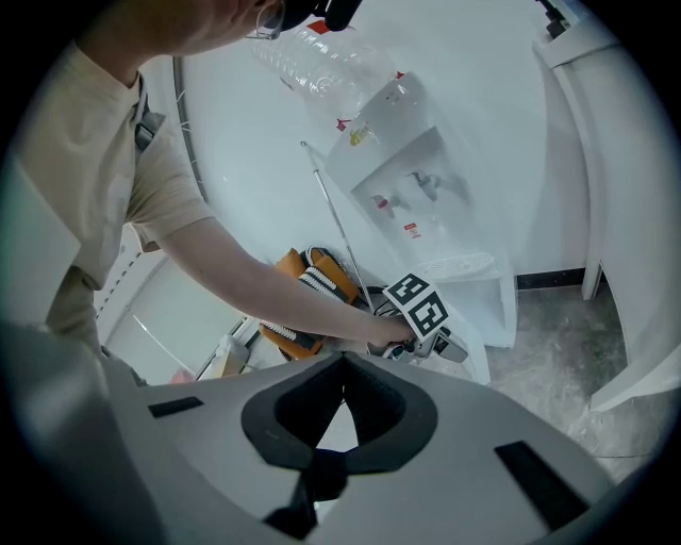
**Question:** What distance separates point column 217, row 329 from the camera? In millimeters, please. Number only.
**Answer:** 2750

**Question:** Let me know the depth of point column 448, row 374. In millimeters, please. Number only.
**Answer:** 531

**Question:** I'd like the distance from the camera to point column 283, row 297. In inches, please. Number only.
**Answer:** 8.7

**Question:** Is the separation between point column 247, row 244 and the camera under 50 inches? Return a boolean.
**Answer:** False

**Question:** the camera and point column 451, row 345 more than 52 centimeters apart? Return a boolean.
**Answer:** False

